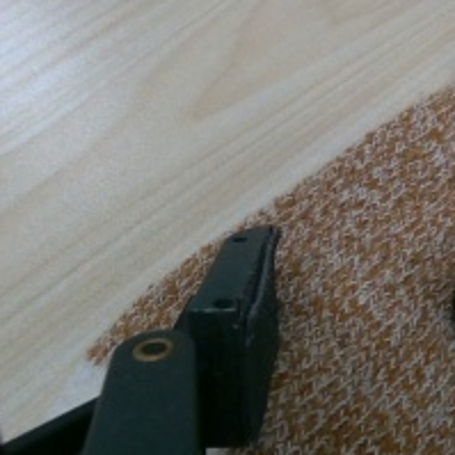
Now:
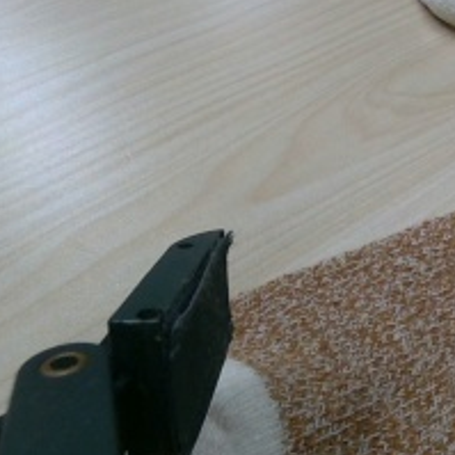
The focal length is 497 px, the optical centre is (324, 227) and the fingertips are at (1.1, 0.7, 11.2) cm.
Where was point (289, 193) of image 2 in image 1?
[238, 101]
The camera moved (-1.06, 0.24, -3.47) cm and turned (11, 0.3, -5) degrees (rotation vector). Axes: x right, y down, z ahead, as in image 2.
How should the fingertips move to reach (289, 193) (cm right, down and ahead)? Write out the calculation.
Match in image 1: (238, 101)
Lens distortion: small
Without the rotation = (238, 101) rotated by (-11, -0.3, 5) degrees = (245, 192)
Parallax in x = 245 − 289 = -44 px
Pixels from centre = 245 − 324 = -79 px
Depth = (focal length × move right − pixels from centre × move ahead) ÷ parallax = (497 × (-1.06) − (-79) × (-3.47)) ÷ (-44) = (-526.82 − 274.13) ÷ (-44) = -800.95 ÷ (-44) = 18.2 cm
Right of the camera = (x − centre x) × depth ÷ focal length = (289 − 324) × 18.2 ÷ 497 = -1.3 cm
Down from the camera = (y − centre y) × depth ÷ focal length = (193 − 227) × 18.2 ÷ 497 = -1.2 cm
From the fingertips = (right, down, depth) − fingertips = (-1.3, -1.2, 18.2) − (1.1, 0.7, 11.2) = (-2.4, -1.9, 7.0) cm
Between the fingers? no
